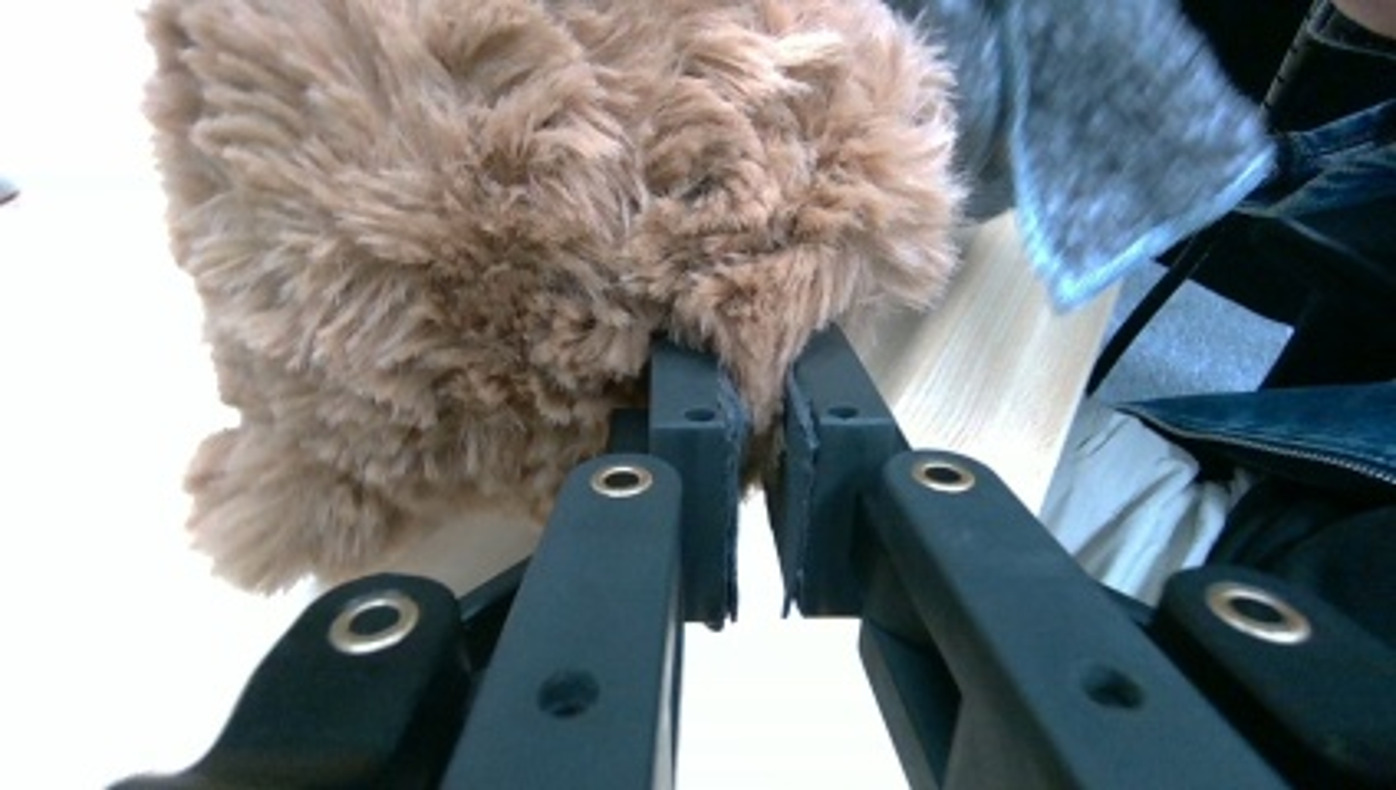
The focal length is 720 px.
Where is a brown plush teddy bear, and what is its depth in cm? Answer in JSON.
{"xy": [544, 248], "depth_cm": 9.3}
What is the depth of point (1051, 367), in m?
0.26
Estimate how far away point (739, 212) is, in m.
0.09
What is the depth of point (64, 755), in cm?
13.9
